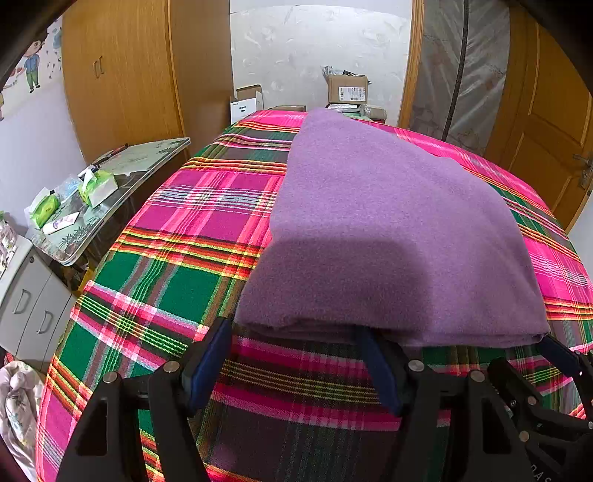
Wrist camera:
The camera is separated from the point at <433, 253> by 10.2 centimeters.
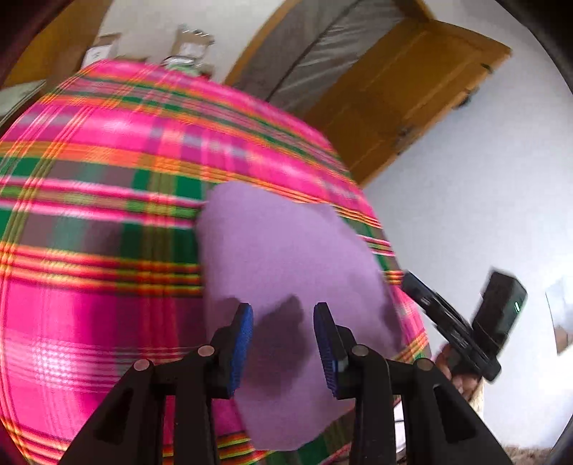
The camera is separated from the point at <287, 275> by 17.5 centimeters.
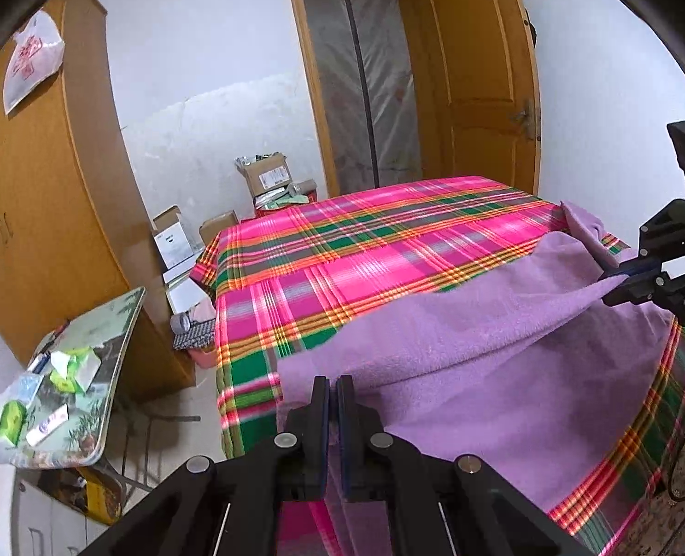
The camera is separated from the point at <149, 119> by 96.3 centimeters.
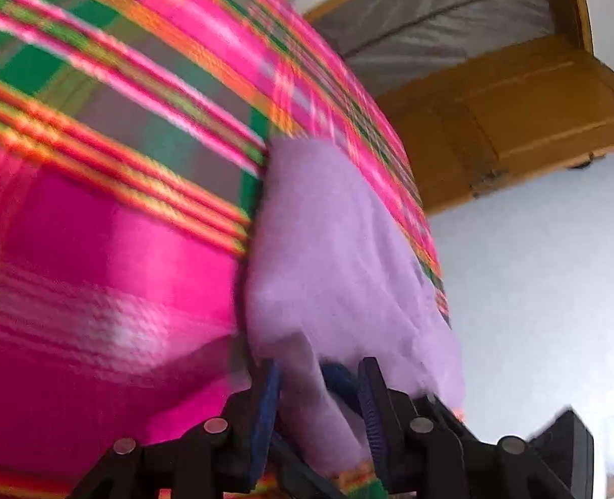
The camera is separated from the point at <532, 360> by 97.9 centimeters.
